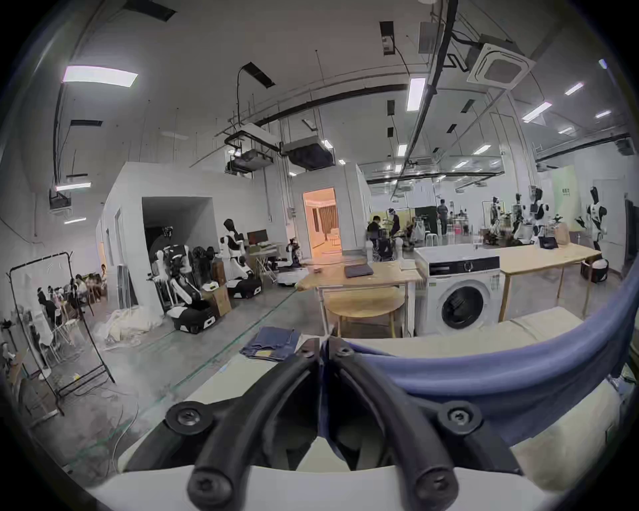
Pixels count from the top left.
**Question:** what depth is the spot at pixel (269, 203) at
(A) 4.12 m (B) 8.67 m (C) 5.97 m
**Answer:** C

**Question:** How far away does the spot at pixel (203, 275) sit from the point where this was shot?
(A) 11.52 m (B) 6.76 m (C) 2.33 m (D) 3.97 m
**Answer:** D

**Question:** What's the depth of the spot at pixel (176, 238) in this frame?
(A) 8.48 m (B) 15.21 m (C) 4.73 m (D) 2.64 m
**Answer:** C

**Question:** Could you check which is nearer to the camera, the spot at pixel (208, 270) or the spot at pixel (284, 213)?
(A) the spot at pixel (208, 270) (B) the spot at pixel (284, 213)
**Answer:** A

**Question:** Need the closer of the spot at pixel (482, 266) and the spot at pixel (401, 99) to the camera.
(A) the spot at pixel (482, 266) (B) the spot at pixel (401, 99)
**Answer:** A

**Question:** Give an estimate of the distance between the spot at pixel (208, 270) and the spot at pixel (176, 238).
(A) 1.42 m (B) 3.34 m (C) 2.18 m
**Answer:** C

